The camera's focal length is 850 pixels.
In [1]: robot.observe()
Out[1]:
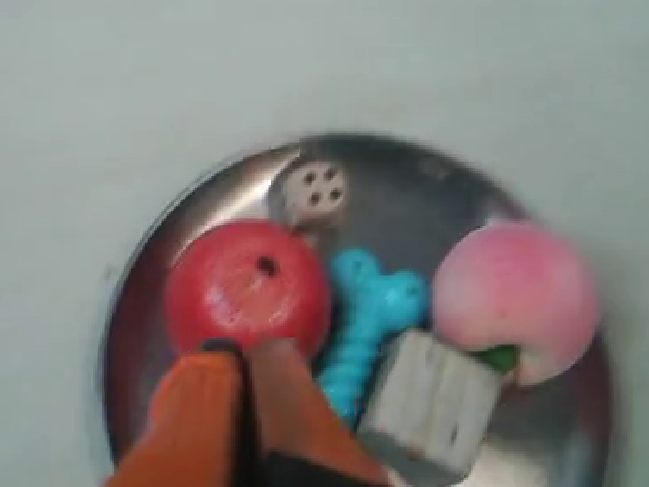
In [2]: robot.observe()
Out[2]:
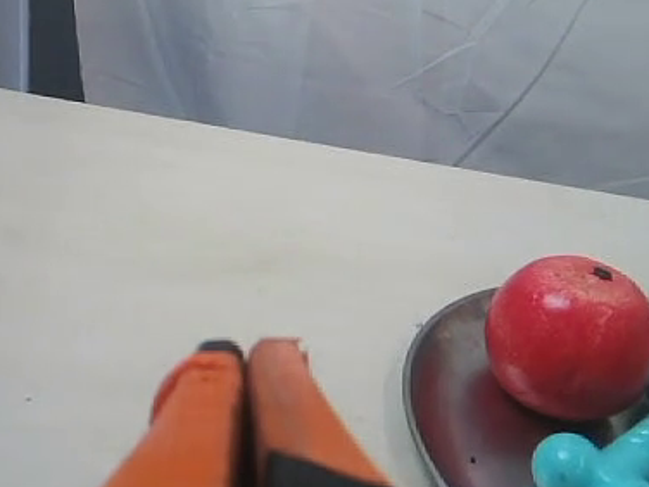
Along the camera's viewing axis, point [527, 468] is four hundred twenty-five millimetres out.
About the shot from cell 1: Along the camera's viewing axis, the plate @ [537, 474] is four hundred fifty-four millimetres out.
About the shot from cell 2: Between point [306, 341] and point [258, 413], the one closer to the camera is point [258, 413].
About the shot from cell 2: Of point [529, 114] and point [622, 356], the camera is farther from point [529, 114].
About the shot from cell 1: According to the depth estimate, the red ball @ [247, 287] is three hundred ninety millimetres from the camera.
